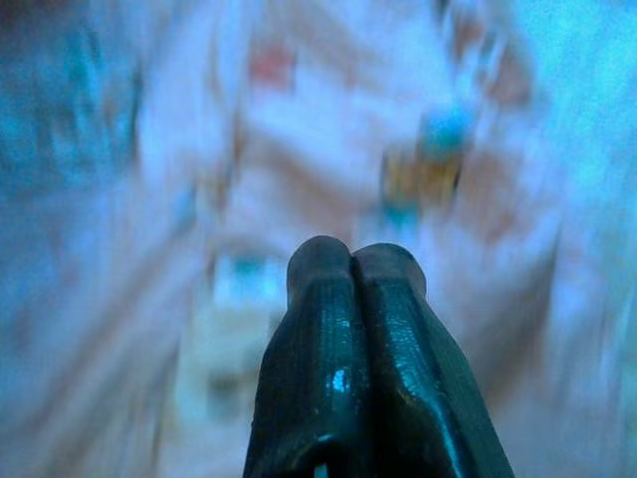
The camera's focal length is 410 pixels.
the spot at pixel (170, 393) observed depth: 26.6 cm
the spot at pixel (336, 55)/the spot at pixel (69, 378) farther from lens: the spot at pixel (336, 55)
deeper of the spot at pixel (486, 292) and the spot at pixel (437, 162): the spot at pixel (437, 162)
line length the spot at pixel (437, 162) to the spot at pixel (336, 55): 16.1 cm
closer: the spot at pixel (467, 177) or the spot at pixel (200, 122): the spot at pixel (467, 177)
